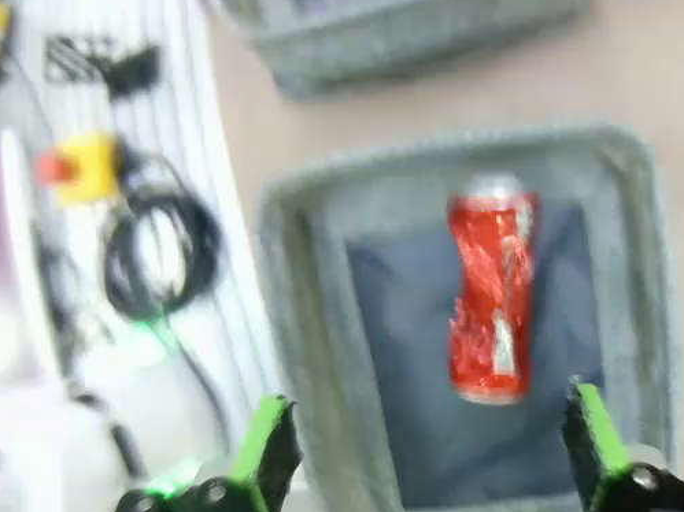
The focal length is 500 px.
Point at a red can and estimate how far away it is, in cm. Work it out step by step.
Location: (491, 296)
Edges: (492, 181), (492, 404)
Size in pixels = 404 - 181 = 223 px
Physical size ≈ 14.2 cm
Distance from the camera = focal length × physical size / size in pixels = 500 × 14.2 / 223 = 31.8 cm
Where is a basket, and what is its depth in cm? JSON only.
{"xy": [298, 307], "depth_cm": 29.4}
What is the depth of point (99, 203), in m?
0.52
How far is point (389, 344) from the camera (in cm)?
34.5
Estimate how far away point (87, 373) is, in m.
0.50
